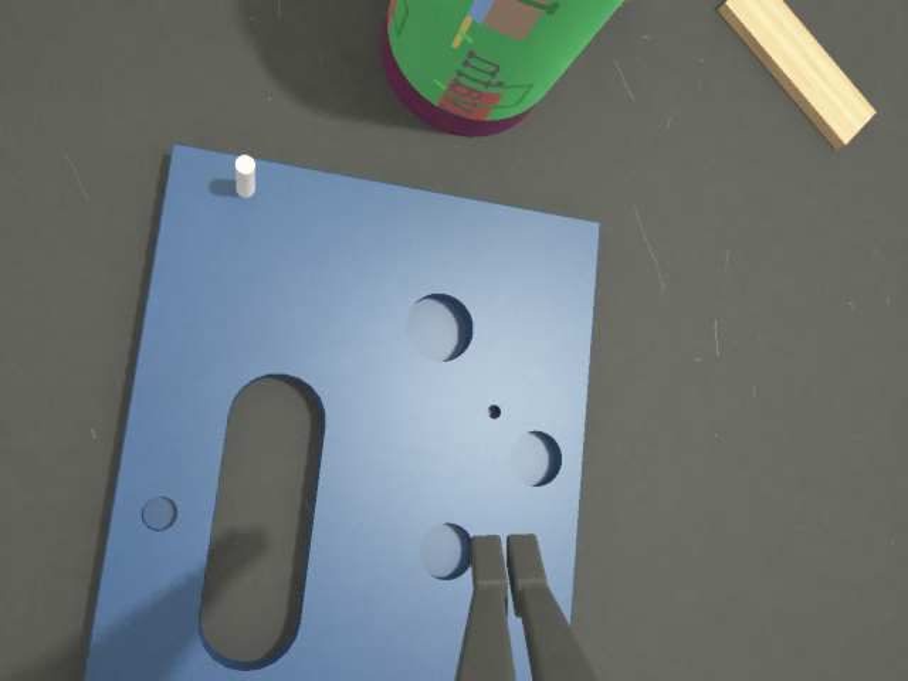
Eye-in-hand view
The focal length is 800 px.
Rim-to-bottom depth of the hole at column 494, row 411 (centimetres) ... 0.6
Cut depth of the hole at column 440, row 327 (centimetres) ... 0.9
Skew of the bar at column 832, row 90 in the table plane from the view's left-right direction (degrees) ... 46
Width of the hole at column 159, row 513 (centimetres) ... 1.0
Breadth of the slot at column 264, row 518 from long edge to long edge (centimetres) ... 2.9
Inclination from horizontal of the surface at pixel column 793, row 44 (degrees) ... 0
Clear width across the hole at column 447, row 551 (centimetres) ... 1.7
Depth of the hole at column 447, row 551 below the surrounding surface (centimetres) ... 0.7
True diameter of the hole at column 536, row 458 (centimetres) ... 1.8
